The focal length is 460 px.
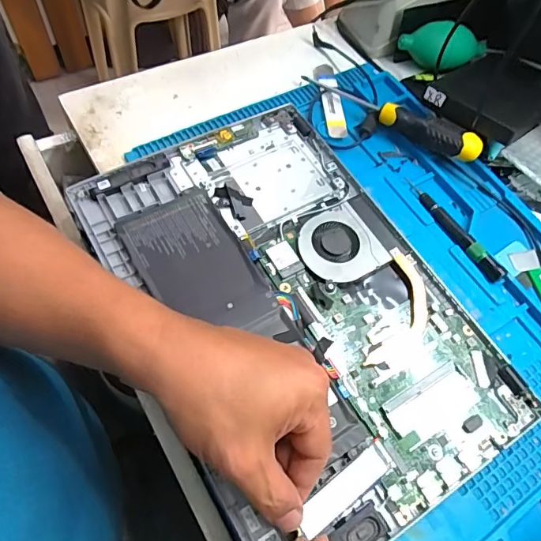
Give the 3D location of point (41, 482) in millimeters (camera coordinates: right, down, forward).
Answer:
(-147, 136, 300)

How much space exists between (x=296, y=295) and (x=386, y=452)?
13.3cm

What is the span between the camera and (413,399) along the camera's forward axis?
1.114ft

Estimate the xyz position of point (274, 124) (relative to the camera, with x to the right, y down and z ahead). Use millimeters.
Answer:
(4, -148, 464)

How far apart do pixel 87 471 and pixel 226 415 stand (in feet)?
0.567

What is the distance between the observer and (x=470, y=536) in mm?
314

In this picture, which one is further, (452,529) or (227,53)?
(227,53)

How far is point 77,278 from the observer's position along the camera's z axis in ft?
0.905

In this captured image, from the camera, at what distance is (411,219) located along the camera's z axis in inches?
17.04

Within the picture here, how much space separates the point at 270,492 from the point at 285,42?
19.62 inches

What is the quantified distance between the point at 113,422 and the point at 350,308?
0.297 metres

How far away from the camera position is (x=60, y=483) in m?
0.313

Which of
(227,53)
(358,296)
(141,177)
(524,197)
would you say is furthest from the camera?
(227,53)

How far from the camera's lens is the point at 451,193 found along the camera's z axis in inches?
18.04

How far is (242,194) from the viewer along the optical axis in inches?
16.48

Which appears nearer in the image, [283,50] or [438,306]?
[438,306]

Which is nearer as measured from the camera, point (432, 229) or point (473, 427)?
point (473, 427)

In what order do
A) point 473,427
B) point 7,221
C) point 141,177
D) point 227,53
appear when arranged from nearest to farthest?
point 7,221 → point 473,427 → point 141,177 → point 227,53

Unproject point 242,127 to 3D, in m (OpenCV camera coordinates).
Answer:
(-0.028, -0.142, 0.454)

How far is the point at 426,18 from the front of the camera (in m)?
0.510

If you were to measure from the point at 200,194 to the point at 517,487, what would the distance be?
1.117 feet

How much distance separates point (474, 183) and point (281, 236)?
21.7 cm

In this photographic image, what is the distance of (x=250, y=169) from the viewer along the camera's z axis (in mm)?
435
